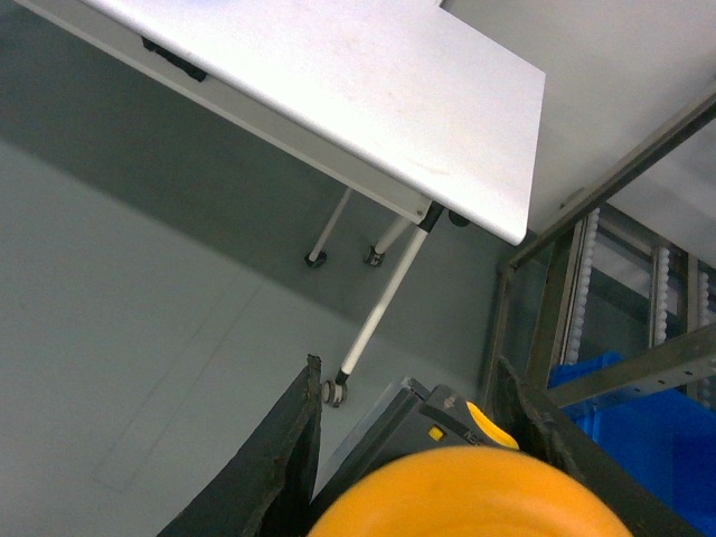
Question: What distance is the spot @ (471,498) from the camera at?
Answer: approximately 2.4 inches

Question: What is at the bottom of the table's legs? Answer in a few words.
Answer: Small caster wheels

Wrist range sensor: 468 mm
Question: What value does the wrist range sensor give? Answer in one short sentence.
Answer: The wrist range sensor reads 468 mm.

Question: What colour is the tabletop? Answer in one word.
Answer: White

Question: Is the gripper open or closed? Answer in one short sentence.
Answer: The gripper is open.

